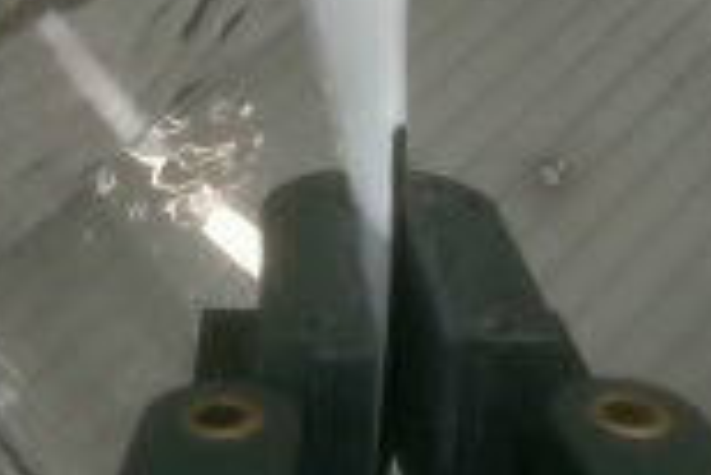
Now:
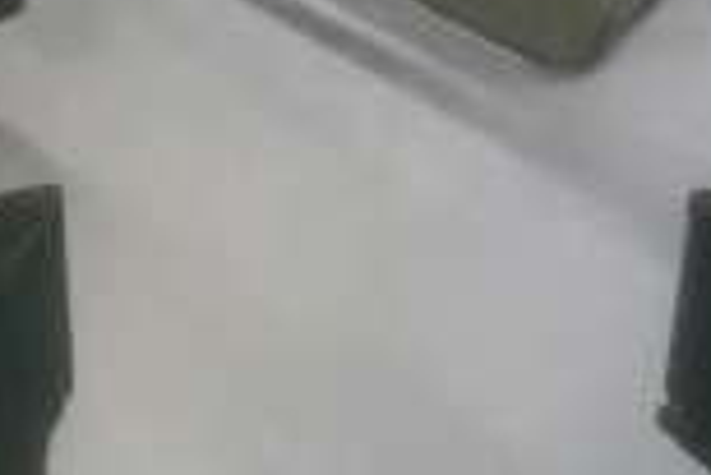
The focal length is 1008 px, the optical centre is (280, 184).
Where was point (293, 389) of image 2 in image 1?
out of view
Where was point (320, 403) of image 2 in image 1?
out of view
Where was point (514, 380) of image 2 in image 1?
out of view
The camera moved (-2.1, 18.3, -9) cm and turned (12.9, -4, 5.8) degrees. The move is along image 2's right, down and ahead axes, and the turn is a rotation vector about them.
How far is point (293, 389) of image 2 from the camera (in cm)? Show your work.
Same point in image 1: out of view, so can't triangulate
Depth ≈ 19.6 cm
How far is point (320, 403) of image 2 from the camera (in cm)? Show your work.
Same point in image 1: out of view, so can't triangulate
Depth ≈ 19.3 cm
